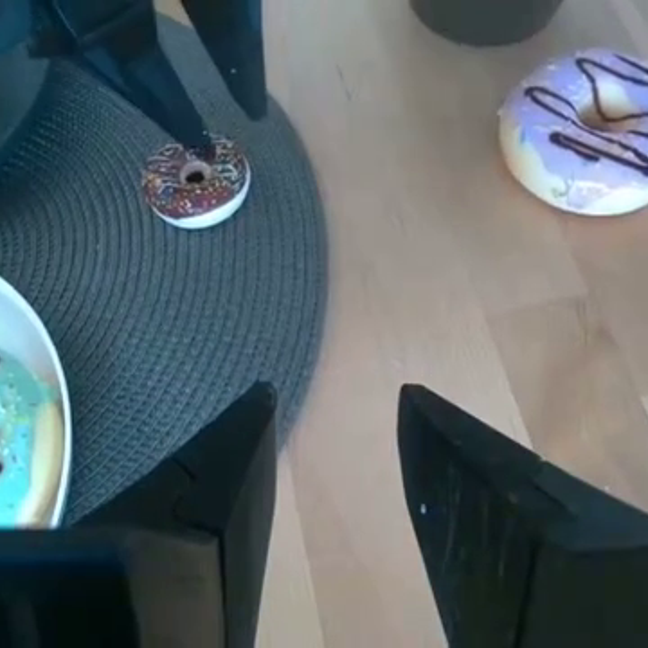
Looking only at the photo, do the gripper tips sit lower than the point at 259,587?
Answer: no
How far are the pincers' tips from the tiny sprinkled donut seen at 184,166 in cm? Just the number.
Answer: 20
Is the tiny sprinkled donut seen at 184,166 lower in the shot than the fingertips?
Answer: no
